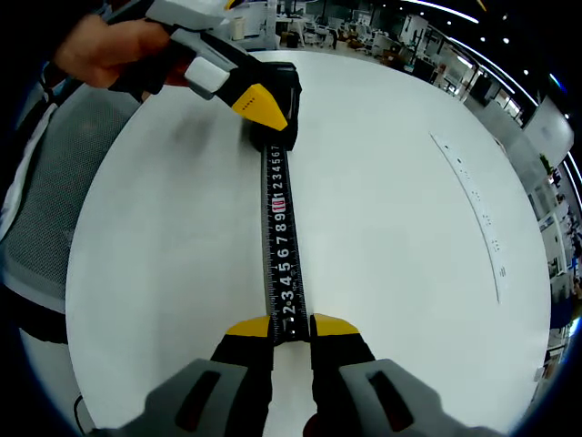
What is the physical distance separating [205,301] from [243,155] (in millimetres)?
147

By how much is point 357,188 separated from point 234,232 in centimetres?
12.4

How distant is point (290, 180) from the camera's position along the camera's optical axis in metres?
0.180

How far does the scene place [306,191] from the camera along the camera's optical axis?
17.5 centimetres

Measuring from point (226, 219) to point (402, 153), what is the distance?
0.230 metres

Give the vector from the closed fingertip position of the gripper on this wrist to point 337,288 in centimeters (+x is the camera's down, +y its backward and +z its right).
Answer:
(-1.3, -1.4, 2.9)

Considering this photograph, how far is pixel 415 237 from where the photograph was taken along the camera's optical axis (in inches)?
6.46

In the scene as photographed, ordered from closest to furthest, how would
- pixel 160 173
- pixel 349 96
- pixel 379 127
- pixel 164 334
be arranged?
pixel 164 334 < pixel 160 173 < pixel 379 127 < pixel 349 96

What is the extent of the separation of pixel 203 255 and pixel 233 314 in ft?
0.173

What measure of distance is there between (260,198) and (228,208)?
0.098 feet

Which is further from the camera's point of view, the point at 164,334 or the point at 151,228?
the point at 151,228

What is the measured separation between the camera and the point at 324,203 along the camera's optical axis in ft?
0.561

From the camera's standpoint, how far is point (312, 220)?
0.534ft

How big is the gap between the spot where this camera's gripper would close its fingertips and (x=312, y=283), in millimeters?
25

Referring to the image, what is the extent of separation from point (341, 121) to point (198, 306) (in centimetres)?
26.9

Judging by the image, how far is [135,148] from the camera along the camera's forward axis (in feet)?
0.641

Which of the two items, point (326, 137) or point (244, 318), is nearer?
point (244, 318)

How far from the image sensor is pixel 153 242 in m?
0.142

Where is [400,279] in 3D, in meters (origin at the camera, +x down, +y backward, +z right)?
(0.048, -0.145, 0.092)

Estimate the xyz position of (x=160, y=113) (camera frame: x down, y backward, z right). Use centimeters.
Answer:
(-19.6, -23.7, -23.6)

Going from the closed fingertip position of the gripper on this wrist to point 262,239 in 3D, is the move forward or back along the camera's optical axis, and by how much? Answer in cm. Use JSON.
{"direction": "forward", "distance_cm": 2.3}

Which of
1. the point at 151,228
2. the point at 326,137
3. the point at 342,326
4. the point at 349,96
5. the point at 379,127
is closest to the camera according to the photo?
the point at 342,326

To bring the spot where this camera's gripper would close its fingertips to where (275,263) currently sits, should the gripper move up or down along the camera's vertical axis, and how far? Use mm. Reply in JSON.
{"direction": "up", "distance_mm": 36}

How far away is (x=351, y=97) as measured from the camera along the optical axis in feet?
0.902

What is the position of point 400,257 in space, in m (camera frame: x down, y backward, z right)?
(0.030, -0.154, 0.096)

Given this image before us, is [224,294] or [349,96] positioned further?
[349,96]

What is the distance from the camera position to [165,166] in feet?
0.593
